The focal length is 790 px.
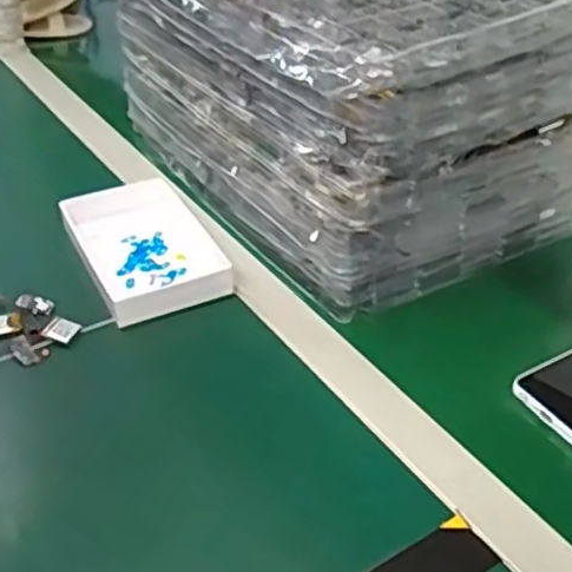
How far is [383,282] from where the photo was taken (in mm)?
648

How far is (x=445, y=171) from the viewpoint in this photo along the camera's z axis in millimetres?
626

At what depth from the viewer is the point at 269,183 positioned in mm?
693

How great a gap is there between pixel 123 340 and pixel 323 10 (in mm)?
327

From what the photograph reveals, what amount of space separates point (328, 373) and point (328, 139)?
0.18m

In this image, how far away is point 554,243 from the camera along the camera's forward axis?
748mm

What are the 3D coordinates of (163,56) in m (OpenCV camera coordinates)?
(-0.126, -0.238, 0.833)

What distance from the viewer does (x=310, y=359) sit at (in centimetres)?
58.2

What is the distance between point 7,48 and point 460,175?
0.75 meters

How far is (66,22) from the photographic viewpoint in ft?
3.98

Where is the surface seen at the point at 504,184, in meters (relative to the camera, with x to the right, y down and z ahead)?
(0.191, -0.089, 0.676)

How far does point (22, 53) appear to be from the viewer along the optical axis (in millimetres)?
1125

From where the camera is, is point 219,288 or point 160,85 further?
point 160,85

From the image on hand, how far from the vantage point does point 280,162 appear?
668 millimetres

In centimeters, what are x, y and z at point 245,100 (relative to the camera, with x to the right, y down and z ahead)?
(-3.5, -16.4, 70.4)

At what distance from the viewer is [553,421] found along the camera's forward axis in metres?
0.53

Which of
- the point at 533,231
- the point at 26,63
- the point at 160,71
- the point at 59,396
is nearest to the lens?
the point at 59,396

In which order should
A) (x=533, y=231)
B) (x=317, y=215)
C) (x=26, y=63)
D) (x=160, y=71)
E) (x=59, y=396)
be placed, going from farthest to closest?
(x=26, y=63) > (x=160, y=71) > (x=533, y=231) > (x=317, y=215) > (x=59, y=396)

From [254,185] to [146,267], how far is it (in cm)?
12.1

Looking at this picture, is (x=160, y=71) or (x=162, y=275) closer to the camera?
(x=162, y=275)

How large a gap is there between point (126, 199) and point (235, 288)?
180 mm

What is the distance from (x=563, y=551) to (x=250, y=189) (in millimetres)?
418

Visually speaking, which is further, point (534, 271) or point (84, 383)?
point (534, 271)
